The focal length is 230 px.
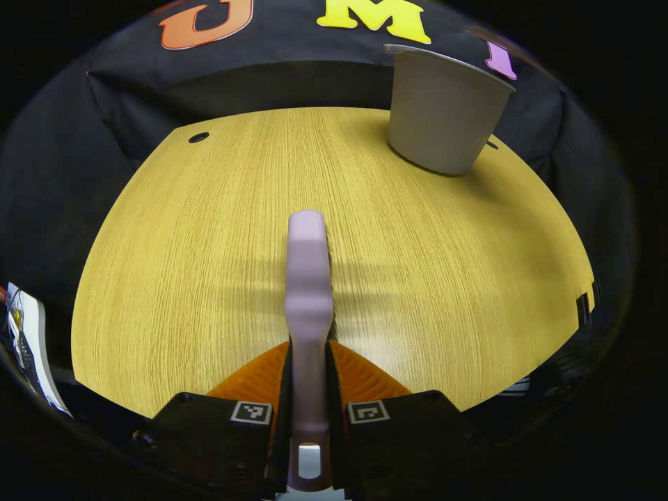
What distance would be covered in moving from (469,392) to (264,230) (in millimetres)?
257

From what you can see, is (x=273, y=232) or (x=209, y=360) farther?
(x=273, y=232)

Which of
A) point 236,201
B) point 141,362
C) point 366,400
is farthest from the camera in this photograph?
point 236,201

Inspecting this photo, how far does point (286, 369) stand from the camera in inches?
4.09

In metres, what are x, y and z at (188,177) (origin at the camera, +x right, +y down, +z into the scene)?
(-0.198, -0.118, 0.244)

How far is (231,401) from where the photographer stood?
0.210ft

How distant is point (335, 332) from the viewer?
0.508 feet

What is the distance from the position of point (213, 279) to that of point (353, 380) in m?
0.146

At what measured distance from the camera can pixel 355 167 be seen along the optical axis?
0.259 m

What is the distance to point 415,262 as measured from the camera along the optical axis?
192 mm

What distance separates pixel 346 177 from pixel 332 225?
82 millimetres

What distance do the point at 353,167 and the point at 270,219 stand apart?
13.1 centimetres

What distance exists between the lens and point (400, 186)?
24.4 centimetres

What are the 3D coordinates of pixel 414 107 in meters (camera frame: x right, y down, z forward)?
(0.104, -0.198, 0.207)

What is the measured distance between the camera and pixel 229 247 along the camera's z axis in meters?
0.189

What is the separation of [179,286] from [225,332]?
6.8 centimetres

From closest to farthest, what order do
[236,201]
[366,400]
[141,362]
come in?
[366,400] → [141,362] → [236,201]

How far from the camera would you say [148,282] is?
0.532ft

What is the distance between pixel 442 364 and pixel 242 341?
0.162 meters

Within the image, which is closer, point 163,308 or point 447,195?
point 163,308

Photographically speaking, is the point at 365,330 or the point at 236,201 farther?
the point at 236,201

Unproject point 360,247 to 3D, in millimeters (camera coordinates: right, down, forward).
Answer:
(24, -3, 196)

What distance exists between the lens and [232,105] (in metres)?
0.416
